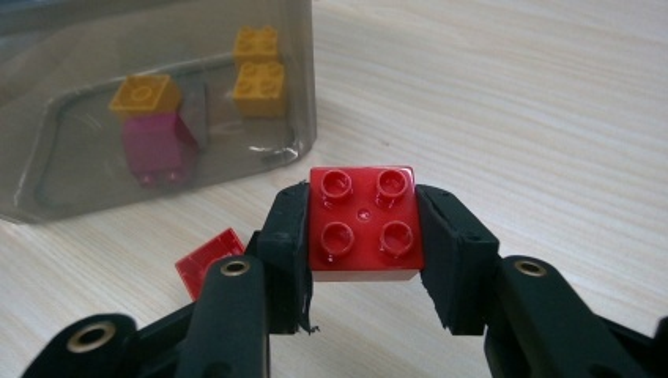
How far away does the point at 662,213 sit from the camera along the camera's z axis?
185 millimetres

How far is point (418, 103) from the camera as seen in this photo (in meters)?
0.240

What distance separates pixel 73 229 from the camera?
0.206 metres

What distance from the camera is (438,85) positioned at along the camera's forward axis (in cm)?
24.7

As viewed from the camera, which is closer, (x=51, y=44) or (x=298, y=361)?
(x=298, y=361)

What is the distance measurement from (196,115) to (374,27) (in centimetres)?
16.3

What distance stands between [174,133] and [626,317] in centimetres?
25.0

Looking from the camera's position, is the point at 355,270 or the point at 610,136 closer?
the point at 355,270

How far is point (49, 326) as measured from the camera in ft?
0.578

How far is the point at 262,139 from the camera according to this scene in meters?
0.229

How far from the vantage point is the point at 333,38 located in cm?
28.5

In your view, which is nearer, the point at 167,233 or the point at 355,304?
the point at 355,304

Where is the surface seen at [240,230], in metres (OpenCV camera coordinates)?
(-0.054, 0.024, 0.197)

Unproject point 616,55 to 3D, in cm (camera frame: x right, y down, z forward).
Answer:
(20.9, -9.8, 25.1)

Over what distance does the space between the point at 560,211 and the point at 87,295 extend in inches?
10.37

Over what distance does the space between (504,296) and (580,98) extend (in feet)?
0.755

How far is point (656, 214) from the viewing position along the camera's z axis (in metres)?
0.185
